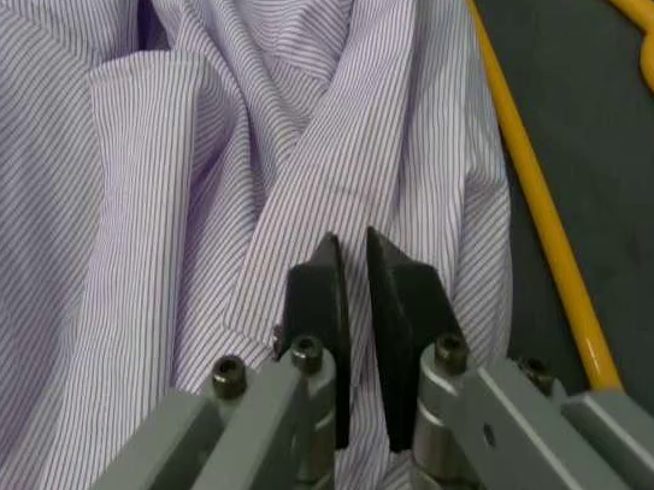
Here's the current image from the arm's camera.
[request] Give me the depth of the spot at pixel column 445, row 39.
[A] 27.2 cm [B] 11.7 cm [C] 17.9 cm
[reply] [C] 17.9 cm
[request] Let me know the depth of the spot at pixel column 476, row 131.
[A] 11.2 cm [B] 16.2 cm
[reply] [B] 16.2 cm
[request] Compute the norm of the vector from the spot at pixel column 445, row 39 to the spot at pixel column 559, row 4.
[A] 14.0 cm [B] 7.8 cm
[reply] [A] 14.0 cm
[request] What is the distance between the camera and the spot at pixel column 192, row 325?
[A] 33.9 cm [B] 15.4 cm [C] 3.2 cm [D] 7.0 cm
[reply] [B] 15.4 cm
